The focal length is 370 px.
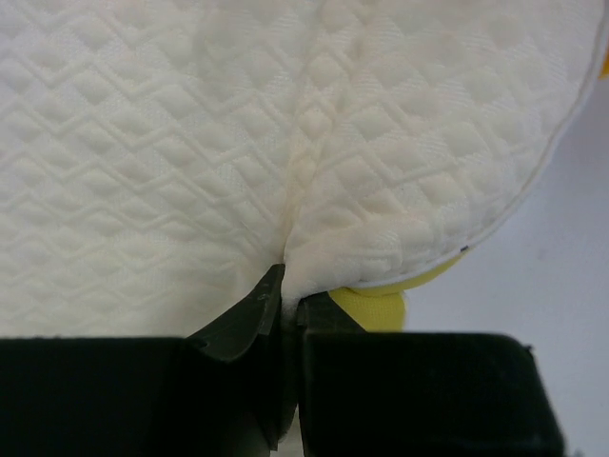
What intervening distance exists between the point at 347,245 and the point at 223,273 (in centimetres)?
8.1

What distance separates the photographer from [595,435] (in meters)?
0.252

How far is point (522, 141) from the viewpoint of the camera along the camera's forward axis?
136 millimetres

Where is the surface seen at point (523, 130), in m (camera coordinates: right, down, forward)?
(0.080, -0.038, 0.135)

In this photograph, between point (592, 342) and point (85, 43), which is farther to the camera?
point (592, 342)

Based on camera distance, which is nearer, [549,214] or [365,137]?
[365,137]

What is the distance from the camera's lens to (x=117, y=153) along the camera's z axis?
0.168m

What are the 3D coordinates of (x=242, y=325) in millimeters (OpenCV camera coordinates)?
(-15, 21, 87)

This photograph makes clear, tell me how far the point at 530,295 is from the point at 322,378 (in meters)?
0.253

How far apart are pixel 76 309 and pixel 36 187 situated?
62 mm

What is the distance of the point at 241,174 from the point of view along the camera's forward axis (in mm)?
169

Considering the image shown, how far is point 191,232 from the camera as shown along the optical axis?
17.7 cm

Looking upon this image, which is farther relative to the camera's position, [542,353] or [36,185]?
[542,353]

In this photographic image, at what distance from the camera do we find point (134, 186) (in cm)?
17.2

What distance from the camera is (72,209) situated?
17.5 centimetres

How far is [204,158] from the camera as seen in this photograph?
6.60 inches
